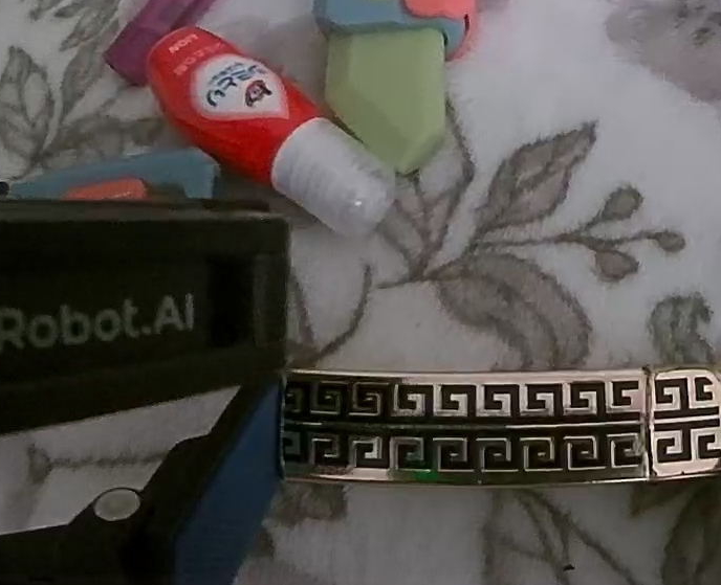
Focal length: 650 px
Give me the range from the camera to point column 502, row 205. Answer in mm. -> about 137 millimetres
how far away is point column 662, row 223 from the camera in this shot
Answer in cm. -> about 12.6 centimetres
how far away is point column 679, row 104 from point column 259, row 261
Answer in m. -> about 0.110 metres
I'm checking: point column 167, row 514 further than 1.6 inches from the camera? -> yes
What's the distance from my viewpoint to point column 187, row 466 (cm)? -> about 8.9 centimetres
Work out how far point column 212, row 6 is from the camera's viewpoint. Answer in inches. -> about 7.1 inches
